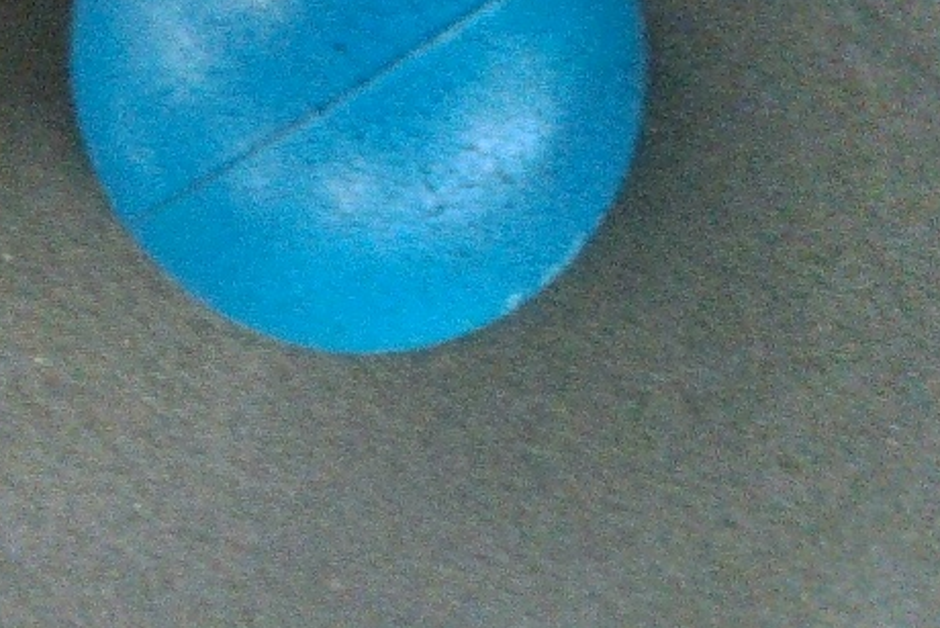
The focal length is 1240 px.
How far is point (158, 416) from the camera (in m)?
0.172
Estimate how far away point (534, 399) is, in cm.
17.0
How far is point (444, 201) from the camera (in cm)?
11.5
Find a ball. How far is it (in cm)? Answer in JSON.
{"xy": [358, 56], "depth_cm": 11.0}
